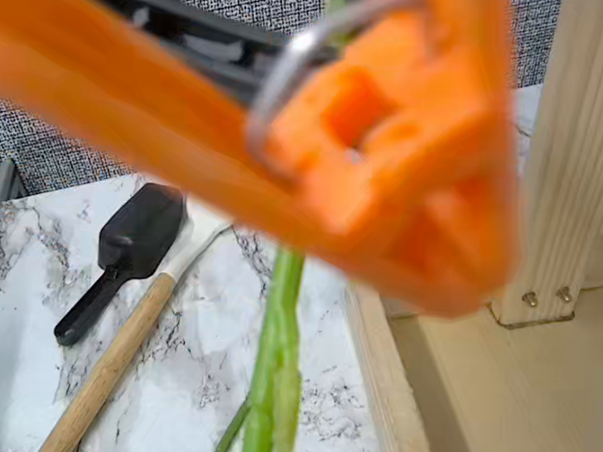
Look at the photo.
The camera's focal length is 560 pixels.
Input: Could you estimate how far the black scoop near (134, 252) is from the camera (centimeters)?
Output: 43.0 cm
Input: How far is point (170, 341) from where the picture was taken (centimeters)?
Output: 39.6 cm
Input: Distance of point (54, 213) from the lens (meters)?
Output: 0.507 m
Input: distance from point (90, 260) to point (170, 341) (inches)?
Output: 4.6 in
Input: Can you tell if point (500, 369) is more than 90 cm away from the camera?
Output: No
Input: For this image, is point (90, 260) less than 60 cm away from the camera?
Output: Yes
